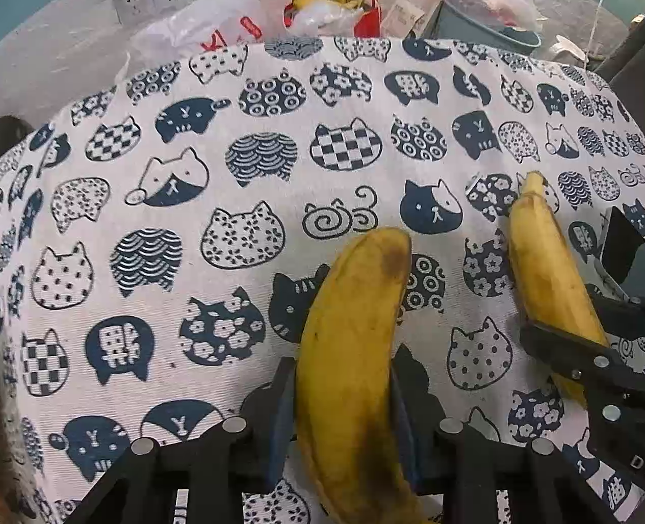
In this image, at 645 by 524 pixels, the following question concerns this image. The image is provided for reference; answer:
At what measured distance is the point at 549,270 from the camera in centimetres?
11.7

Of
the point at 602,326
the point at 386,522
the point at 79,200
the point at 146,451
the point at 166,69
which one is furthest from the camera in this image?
the point at 166,69

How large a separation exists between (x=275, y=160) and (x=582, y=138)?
0.906 feet

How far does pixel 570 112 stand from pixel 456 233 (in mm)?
208

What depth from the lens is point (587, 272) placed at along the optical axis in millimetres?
163

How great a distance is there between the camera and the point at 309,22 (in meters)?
0.406

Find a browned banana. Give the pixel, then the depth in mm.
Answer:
(358, 375), 100 mm

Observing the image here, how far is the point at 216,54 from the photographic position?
0.173 metres

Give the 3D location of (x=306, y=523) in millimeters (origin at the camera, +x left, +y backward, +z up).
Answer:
(9, -107, -120)

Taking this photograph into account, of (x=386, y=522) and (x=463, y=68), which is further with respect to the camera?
(x=463, y=68)

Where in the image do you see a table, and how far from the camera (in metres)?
(251,110), 0.175 metres

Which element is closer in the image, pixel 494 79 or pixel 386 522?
pixel 386 522

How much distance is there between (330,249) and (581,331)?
0.429ft

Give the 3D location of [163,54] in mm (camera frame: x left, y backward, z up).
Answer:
(296, -429, 387)

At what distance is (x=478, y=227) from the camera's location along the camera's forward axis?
6.59 inches

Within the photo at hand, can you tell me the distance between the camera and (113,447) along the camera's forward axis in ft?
0.338

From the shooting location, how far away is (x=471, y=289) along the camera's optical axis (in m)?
0.156

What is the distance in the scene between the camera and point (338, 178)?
16.9 centimetres

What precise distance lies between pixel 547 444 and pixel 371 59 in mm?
234
